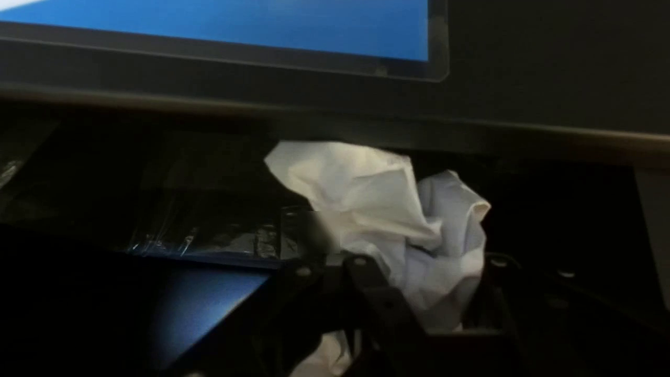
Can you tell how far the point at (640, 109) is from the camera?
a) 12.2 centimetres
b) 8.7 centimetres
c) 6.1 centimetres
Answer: a) 12.2 centimetres
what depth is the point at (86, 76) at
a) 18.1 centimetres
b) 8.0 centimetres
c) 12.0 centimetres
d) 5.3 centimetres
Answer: c) 12.0 centimetres
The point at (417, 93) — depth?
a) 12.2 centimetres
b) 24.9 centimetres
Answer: a) 12.2 centimetres
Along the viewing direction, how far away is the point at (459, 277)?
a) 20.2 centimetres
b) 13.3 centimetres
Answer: b) 13.3 centimetres
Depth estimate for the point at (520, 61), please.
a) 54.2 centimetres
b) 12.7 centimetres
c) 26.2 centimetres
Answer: b) 12.7 centimetres
